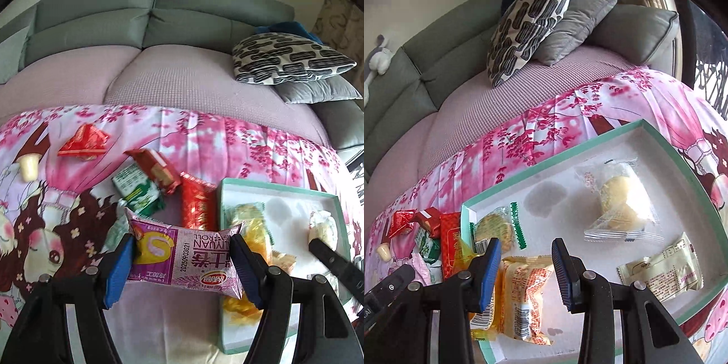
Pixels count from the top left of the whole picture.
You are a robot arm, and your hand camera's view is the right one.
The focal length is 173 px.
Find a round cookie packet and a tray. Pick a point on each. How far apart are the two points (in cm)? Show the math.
Round cookie packet: pixel (492, 229), depth ≈ 20.6 cm
Tray: pixel (563, 218), depth ≈ 19.8 cm
Gap in the image plane ≈ 8.5 cm
Depth gap = 20.6 - 19.8 = 0.8 cm
Distance = √(gap in the image plane² + depth gap²) = √(8.5² + 0.8²) = 8.5 cm
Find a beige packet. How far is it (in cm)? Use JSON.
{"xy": [661, 271], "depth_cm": 11.0}
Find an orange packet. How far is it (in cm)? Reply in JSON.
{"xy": [523, 286], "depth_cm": 14.1}
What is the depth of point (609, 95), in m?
0.255
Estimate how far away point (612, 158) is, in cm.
20.2
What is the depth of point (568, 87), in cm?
31.8
